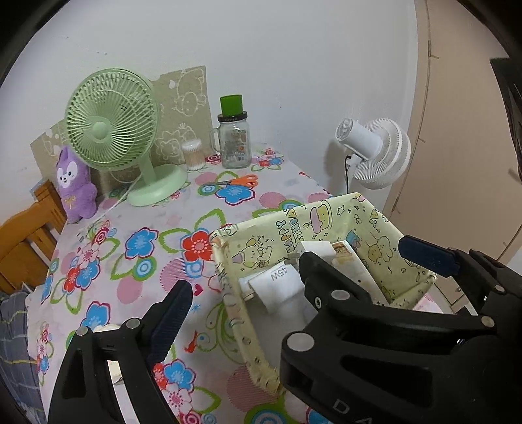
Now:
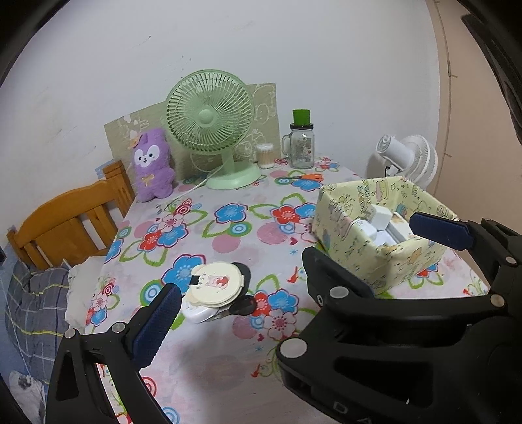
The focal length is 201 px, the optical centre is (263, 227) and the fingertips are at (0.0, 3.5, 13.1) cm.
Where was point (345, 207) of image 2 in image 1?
[260, 251]
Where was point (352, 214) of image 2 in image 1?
[272, 257]
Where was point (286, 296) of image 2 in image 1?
[182, 369]
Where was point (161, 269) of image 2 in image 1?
[77, 318]
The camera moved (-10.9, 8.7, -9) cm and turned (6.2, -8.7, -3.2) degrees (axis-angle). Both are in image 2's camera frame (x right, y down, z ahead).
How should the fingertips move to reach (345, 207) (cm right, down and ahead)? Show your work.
In image 1: (260, 251)
Lens distortion: small
With the camera's turn undone = (260, 251) rotated by (-6.2, 8.7, 3.2) degrees = (289, 274)
Disparity in y = 274 - 207 = 67 px
Pixels from centre = 274 - 227 = 47 px
Depth = (focal length * move down - pixels from centre * move ahead) / disparity = (201 * 8.7 - 47 * (-9)) / 67 = (1748.7 - (-423)) / 67 = 2171.7 / 67 = 32.4 cm
Right of the camera: about 14.1 cm
Down from the camera: about -3.4 cm
Offset = (right, down, depth) - fingertips = (14.1, -3.4, 32.4) - (0.0, 3.5, 13.1) = (14.1, -6.9, 19.3) cm
Between the fingers? no
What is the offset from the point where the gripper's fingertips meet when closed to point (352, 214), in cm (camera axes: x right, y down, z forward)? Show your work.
In image 1: (272, 257)
Lens distortion: small
With the camera's turn undone = (272, 257) rotated by (-6.2, 8.7, 3.2) degrees = (301, 282)
Disparity in y = 282 - 214 = 68 px
Pixels from centre = 282 - 227 = 55 px
Depth = (focal length * move down - pixels from centre * move ahead) / disparity = (201 * 8.7 - 55 * (-9)) / 68 = (1748.7 - (-495)) / 68 = 2243.7 / 68 = 33.0 cm
Right of the camera: about 15.6 cm
Down from the camera: about -2.4 cm
Offset = (right, down, depth) - fingertips = (15.6, -2.4, 33.0) - (0.0, 3.5, 13.1) = (15.6, -5.9, 19.9) cm
Between the fingers? no
